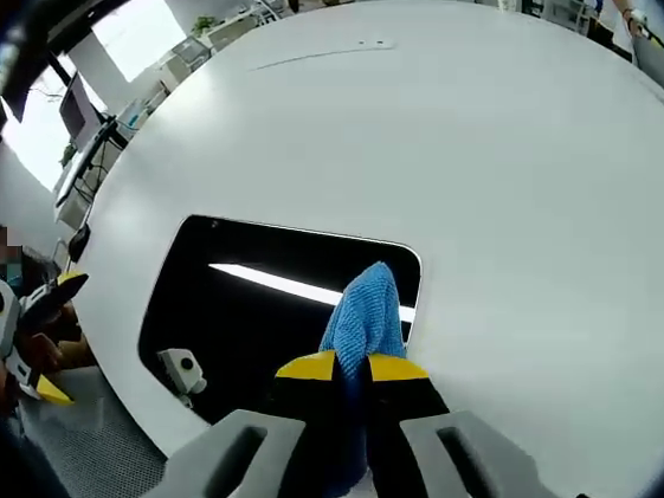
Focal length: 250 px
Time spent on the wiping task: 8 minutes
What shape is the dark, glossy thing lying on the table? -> It is roughly a rectangle with rounded corners.
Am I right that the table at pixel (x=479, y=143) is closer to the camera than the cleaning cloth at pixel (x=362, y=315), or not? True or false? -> False
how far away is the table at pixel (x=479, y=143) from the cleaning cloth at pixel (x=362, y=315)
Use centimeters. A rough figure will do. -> 18 cm
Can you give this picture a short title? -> Gripper Holding a Blue Cloth
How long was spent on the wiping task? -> The wiping task took 8 minutes.
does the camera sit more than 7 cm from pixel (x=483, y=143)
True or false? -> True
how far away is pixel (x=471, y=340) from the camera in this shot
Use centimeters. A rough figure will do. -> 12 cm
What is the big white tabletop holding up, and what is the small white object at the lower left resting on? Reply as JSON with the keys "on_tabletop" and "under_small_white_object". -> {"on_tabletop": "a shiny black panel", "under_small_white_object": "the shiny black panel"}
